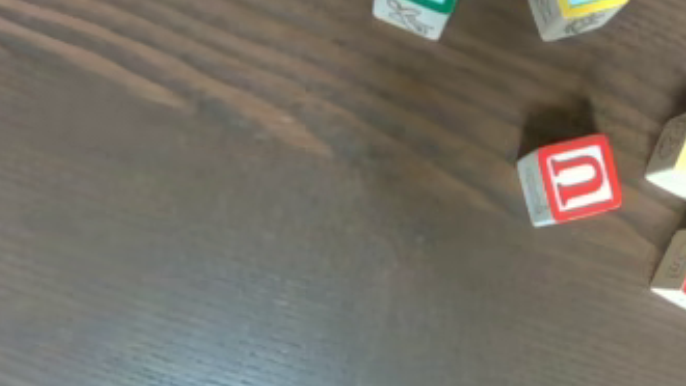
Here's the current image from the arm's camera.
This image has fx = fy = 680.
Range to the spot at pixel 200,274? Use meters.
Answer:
~0.285 meters
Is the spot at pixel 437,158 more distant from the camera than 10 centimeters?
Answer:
yep
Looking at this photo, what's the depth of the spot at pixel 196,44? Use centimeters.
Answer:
~29.5 centimeters
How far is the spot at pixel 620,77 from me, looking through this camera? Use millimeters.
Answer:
~293 millimeters
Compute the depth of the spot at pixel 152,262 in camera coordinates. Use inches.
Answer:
~11.2 inches
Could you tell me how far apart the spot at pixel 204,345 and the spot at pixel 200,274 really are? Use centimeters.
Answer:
~2.9 centimeters
